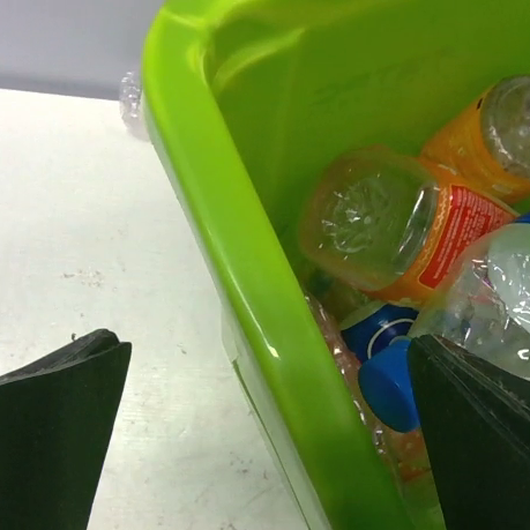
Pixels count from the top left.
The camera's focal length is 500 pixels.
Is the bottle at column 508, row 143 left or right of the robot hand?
The bottle at column 508, row 143 lies to the gripper's right.
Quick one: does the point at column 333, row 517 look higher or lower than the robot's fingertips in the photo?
In the photo, the point at column 333, row 517 appears lower than the robot's fingertips.
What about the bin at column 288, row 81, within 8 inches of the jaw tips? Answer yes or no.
yes
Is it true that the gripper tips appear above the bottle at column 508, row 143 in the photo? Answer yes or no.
No.
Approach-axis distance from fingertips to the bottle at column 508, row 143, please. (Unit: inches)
The axial distance from the jaws to the bottle at column 508, row 143 is 5.7 inches.
